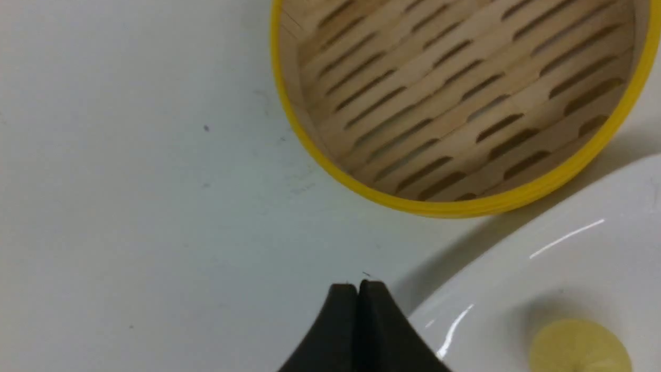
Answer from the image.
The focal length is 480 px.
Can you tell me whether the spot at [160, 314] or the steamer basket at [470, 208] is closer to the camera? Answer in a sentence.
Looking at the spot at [160, 314] and the steamer basket at [470, 208], what sits nearer the lens is the steamer basket at [470, 208].
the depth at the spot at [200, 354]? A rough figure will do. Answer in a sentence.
The spot at [200, 354] appears at a camera distance of 401 mm.
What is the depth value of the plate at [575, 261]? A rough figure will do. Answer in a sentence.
The depth at the plate at [575, 261] is 299 mm.
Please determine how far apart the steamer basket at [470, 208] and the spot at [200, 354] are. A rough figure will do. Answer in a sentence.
The steamer basket at [470, 208] and the spot at [200, 354] sit about 264 mm from each other.
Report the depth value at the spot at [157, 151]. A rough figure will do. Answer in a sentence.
From the viewpoint of this photo, the spot at [157, 151] is 430 mm away.
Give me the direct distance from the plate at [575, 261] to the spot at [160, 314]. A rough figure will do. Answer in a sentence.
Going straight from the plate at [575, 261] to the spot at [160, 314] covers 331 mm.
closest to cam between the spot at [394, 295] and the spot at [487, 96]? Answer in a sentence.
Measured from the camera, the closer of the spot at [394, 295] and the spot at [487, 96] is the spot at [487, 96].
